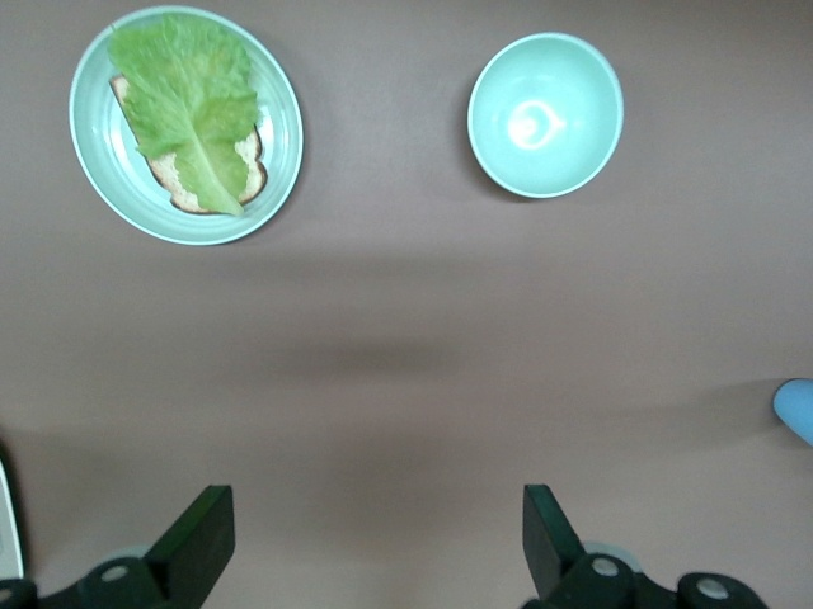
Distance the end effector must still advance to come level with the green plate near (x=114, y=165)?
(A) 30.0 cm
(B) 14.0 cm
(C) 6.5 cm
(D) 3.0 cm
A
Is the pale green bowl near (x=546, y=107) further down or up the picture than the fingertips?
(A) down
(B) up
B
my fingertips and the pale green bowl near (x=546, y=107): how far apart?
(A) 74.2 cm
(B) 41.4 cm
B
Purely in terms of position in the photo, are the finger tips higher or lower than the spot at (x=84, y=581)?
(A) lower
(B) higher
B
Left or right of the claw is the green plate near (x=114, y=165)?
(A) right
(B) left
B
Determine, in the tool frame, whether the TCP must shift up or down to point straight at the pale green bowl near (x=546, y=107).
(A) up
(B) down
A
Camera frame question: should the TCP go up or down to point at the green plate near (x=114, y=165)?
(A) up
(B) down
A
